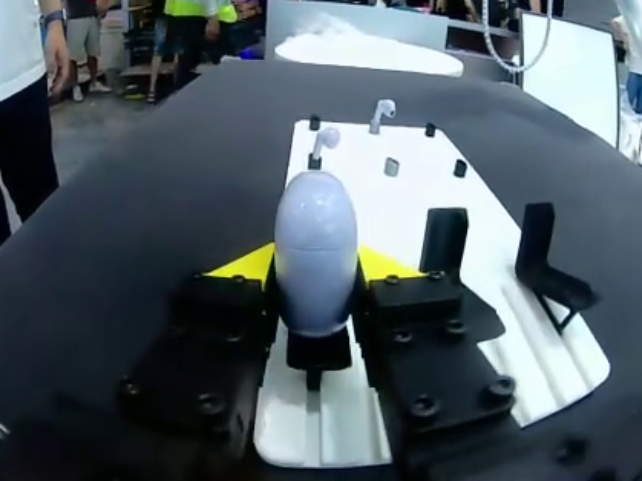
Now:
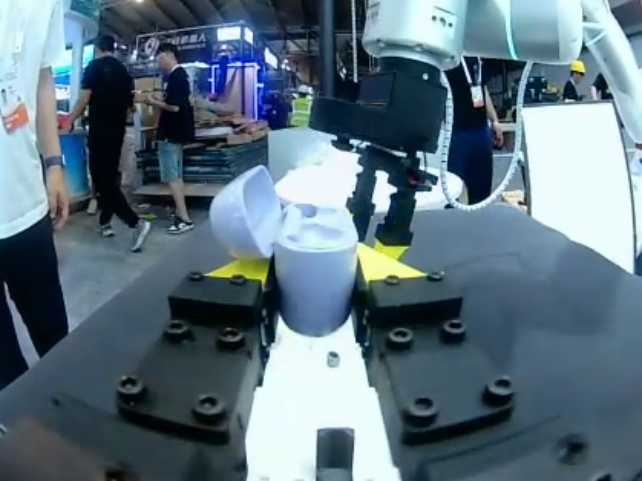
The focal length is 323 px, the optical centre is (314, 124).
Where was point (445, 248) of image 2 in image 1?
[465, 103]
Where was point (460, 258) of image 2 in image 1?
[481, 111]
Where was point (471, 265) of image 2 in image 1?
[493, 119]
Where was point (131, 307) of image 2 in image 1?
[148, 137]
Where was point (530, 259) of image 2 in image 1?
[547, 126]
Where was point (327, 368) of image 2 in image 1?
[389, 179]
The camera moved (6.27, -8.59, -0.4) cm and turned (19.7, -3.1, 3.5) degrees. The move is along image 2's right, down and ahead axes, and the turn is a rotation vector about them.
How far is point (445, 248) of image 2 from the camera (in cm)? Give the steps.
In image 1: (465, 103)
Lens distortion: too large to triangulate
Estimated depth ≈ 45.4 cm
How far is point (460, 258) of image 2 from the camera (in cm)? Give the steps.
In image 1: (481, 111)
Lens distortion: too large to triangulate
Estimated depth ≈ 41.6 cm
